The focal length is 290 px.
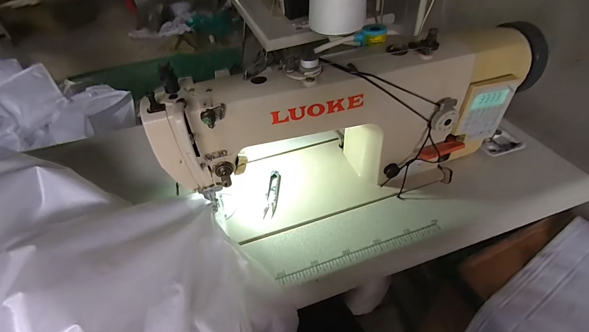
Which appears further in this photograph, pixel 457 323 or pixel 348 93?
pixel 457 323

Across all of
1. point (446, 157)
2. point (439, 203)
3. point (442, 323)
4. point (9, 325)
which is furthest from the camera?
point (442, 323)

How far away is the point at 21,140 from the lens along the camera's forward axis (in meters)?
1.367

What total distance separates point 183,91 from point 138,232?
0.696ft

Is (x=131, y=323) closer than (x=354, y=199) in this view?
Yes

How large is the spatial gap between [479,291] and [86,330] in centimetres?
67.1

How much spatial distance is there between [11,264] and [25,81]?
4.667 feet

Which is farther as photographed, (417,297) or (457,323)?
(417,297)

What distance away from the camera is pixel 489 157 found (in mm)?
565

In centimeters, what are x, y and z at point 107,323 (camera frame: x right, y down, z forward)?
(-21.0, 17.7, 33.0)

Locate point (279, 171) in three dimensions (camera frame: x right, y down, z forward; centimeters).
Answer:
(-2.8, 1.0, 56.3)

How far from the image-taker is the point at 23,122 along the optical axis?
1.366 m

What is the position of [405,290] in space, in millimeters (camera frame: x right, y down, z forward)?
(385, 432, 1017)

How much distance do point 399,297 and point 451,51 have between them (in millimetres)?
894

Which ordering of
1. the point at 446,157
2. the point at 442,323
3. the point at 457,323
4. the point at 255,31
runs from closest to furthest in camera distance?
the point at 446,157 → the point at 457,323 → the point at 442,323 → the point at 255,31

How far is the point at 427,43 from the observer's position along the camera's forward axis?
1.300 feet

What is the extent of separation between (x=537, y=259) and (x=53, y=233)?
2.914 ft

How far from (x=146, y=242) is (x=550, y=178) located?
67.0 cm

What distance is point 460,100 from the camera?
17.63 inches

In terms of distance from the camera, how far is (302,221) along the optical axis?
48.9 cm

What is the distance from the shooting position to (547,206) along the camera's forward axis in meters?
0.500

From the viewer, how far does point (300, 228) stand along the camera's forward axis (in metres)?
0.477

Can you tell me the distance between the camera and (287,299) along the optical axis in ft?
1.343
